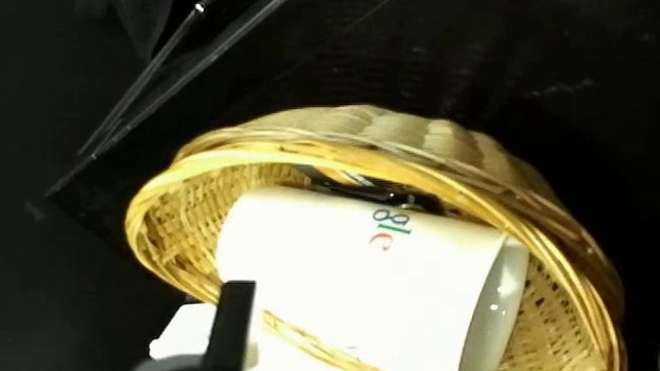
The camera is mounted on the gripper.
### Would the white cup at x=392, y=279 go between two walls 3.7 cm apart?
No

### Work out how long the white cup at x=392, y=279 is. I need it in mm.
Around 142 mm

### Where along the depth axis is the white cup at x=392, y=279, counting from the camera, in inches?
Around 12.4 in

